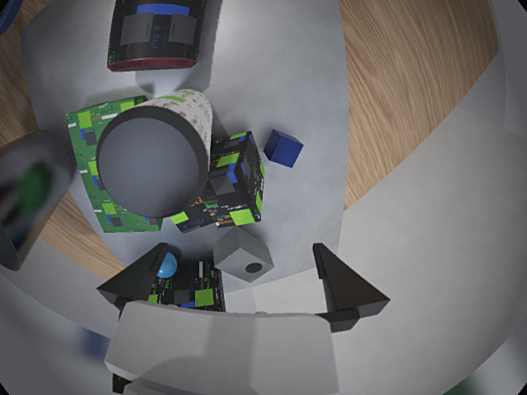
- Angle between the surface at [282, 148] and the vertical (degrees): 90 degrees
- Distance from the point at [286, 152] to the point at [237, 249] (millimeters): 129 millimetres
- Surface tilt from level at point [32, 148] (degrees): 85 degrees
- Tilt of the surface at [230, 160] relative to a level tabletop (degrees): 90 degrees
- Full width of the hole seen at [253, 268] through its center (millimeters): 24 millimetres
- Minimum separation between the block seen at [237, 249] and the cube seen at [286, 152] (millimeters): 110 millimetres
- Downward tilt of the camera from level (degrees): 54 degrees
